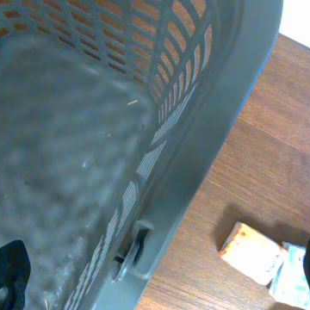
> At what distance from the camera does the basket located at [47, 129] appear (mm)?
approx. 377 mm
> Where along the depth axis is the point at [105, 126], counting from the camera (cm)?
approx. 37.9 cm
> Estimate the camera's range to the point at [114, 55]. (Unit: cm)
approx. 33.1 cm
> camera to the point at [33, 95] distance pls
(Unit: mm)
approx. 381 mm
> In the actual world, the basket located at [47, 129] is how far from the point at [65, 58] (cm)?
approx. 10.1 cm
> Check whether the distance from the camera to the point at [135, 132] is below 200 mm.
no
